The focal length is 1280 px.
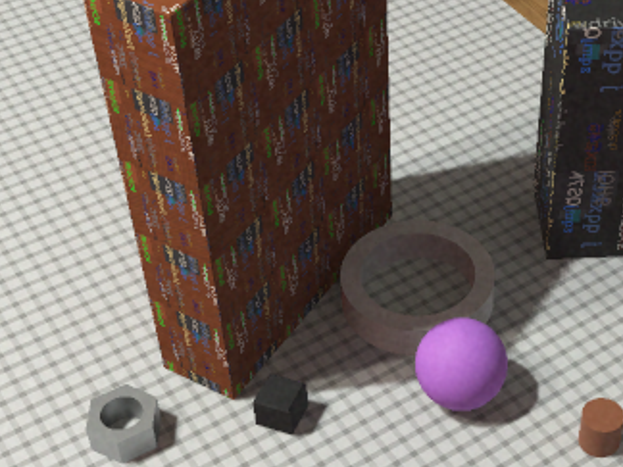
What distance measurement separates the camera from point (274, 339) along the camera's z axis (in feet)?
2.708

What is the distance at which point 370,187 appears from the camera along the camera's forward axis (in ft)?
2.848

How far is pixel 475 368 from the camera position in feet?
2.467

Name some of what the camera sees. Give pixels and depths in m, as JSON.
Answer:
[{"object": "cap", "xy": [600, 427], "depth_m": 0.741}, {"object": "nut", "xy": [118, 410], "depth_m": 0.798}]

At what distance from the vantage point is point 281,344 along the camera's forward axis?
839mm

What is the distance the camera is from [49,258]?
90.9 centimetres

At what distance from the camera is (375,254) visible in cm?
87.0

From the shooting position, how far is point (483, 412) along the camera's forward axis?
788 millimetres
